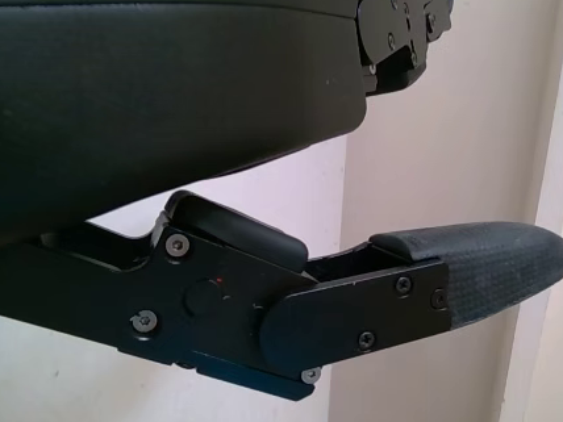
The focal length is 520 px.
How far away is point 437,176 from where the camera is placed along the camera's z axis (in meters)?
0.518

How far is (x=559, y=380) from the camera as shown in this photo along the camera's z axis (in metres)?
0.552

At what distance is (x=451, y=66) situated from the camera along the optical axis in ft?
1.607

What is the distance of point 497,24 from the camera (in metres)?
0.468

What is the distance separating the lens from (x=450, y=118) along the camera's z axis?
50.2 cm

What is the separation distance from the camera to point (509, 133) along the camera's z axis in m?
0.487

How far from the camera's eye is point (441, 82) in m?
0.496

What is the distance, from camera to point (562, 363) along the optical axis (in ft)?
1.795
